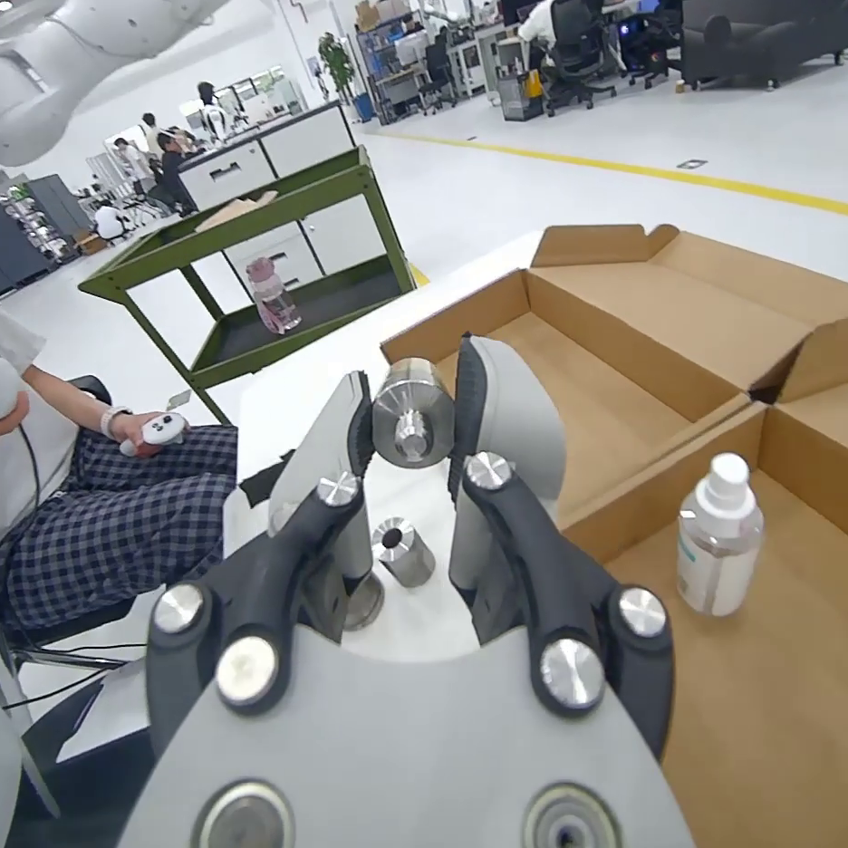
- the silver metal cylinder at (397, 545), width
- 3.4 centimeters.
- Which lies at the greater depth: the silver metal cylinder at (397, 545) or the bottle at (719, 522)?
- The silver metal cylinder.
- How long is the silver metal cylinder at (397, 545) in reality?
- 6.1 centimeters.
